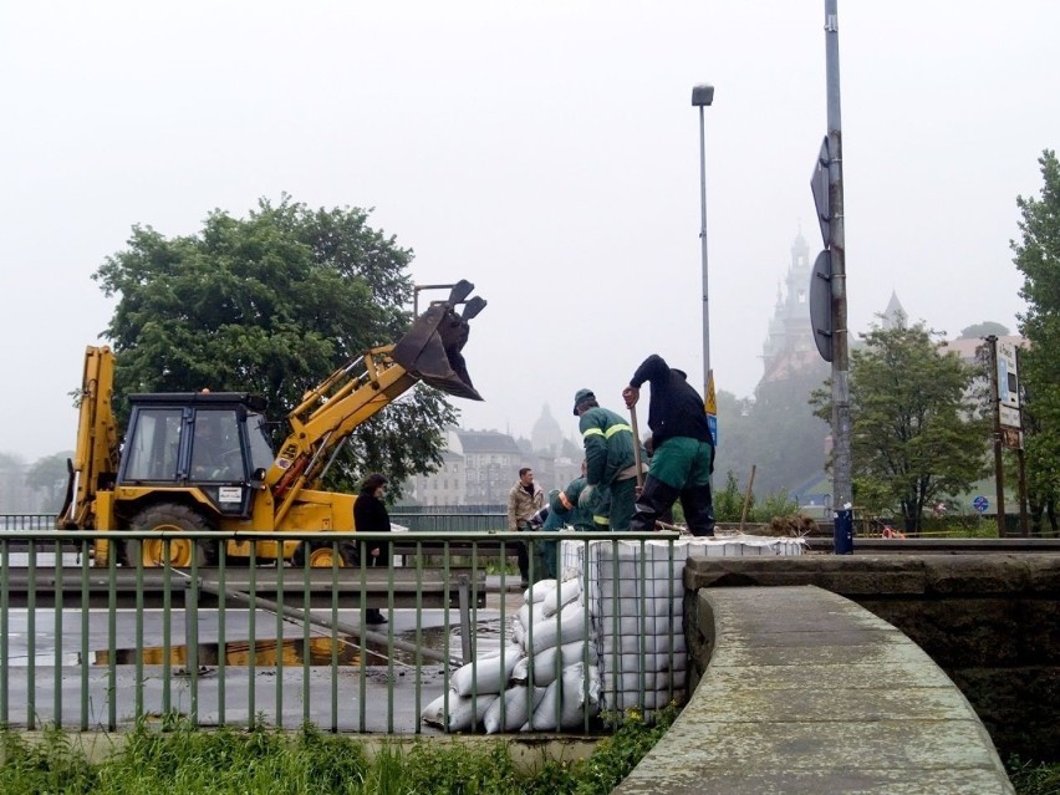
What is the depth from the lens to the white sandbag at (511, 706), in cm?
636.3
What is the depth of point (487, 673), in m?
6.40
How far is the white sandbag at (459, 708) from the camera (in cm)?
638.7
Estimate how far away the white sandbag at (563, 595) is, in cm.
714.1
